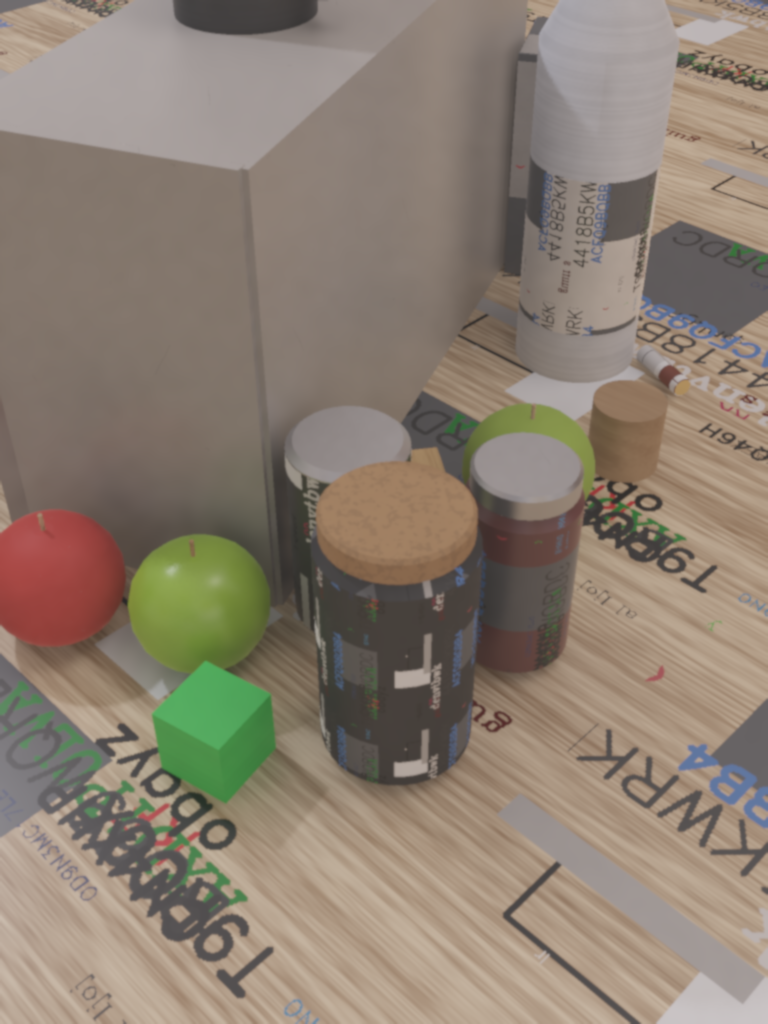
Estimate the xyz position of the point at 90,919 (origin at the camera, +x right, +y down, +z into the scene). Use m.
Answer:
(-0.134, 0.186, 0.557)

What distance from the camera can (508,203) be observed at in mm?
993

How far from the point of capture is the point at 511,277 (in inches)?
39.71

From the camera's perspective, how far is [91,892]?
1.862 feet

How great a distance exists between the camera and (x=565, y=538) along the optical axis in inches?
24.01

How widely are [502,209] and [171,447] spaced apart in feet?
1.423

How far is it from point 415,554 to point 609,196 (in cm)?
38.1

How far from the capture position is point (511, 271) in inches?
39.80

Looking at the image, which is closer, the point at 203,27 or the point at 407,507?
the point at 407,507

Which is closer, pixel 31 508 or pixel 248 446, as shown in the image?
pixel 248 446

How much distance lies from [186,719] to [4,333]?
0.764 ft

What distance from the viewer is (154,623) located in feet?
2.073

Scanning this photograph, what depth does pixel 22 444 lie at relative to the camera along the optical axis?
2.317 ft

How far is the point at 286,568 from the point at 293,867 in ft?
0.610

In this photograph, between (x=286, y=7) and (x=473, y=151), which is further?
(x=473, y=151)

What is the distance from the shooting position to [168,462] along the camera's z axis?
67.0 centimetres

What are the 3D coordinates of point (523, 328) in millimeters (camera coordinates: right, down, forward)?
(102, -134, 893)

